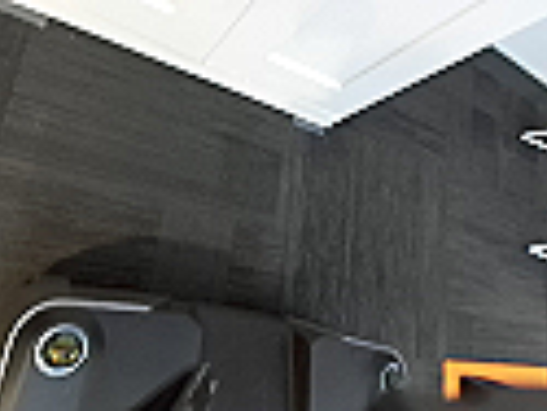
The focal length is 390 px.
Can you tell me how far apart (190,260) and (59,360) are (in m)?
0.411

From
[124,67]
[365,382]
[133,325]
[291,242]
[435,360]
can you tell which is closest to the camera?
[133,325]

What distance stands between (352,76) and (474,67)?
100.4cm

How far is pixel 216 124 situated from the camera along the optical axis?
909mm

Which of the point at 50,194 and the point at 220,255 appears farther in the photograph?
the point at 220,255

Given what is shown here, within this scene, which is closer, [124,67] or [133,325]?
[133,325]

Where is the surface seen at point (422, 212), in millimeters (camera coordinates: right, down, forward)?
(477, 22, 1280)

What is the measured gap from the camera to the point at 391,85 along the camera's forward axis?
0.879m

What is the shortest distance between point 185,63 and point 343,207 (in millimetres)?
550

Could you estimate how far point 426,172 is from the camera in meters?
1.325

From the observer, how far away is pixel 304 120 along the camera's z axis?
106.0 cm

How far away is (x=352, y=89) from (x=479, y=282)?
2.964 feet

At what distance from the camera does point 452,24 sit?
0.689 m

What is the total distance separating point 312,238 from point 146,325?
587 mm

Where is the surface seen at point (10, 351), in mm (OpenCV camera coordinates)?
(-286, 160, 410)

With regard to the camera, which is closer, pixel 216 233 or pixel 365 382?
pixel 365 382

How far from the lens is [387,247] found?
116.6 cm

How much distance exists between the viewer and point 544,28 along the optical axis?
144.0 centimetres

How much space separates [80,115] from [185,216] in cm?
28.4

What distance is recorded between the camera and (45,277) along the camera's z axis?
63.9 cm

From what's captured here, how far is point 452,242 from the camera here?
1346mm

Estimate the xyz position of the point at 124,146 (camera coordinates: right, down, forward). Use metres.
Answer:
(-0.301, -0.120, 0.785)

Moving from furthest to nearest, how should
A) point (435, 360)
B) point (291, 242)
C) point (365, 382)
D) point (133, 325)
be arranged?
point (435, 360) > point (291, 242) > point (365, 382) > point (133, 325)
